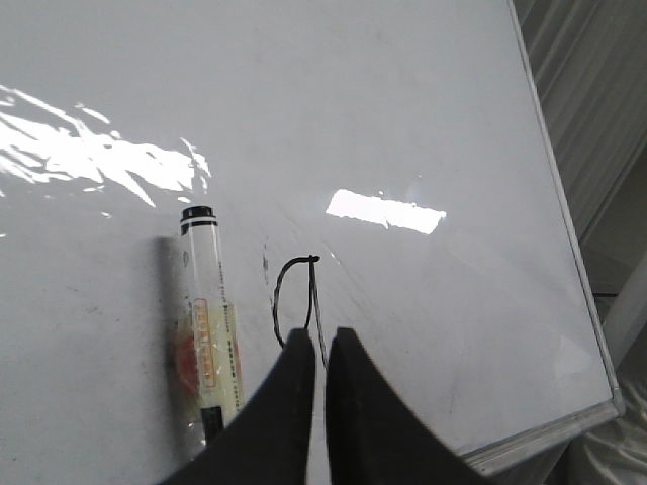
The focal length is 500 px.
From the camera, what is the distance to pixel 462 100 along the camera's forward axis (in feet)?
1.701

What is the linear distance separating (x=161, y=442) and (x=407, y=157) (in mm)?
283

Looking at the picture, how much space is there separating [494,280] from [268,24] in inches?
11.66

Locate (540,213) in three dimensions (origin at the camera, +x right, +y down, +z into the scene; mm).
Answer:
(256, -10, 595)

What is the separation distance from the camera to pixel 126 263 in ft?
0.665

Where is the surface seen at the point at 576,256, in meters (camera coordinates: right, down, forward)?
(0.327, 0.044, 0.651)

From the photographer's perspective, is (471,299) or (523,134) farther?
(523,134)

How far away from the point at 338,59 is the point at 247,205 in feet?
0.525

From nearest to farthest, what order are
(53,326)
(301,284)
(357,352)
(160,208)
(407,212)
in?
(357,352), (53,326), (160,208), (301,284), (407,212)

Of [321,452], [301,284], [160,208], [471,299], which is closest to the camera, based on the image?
[160,208]

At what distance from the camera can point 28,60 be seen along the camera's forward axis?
0.651 feet

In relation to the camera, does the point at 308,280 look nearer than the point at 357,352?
No

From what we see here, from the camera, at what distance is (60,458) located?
167 mm

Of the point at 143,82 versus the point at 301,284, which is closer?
the point at 143,82

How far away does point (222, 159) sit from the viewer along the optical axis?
0.255m

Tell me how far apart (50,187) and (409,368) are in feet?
0.757

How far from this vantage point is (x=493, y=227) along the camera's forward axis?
1.597 ft

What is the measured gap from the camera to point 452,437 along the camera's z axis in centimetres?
33.2

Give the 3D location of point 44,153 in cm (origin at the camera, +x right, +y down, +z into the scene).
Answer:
(-10.7, -2.7, 19.3)

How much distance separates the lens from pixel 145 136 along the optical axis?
226 millimetres

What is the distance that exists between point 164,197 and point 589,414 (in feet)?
1.663

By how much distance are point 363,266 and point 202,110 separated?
0.137 m

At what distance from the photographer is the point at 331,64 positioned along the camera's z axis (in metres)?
0.354
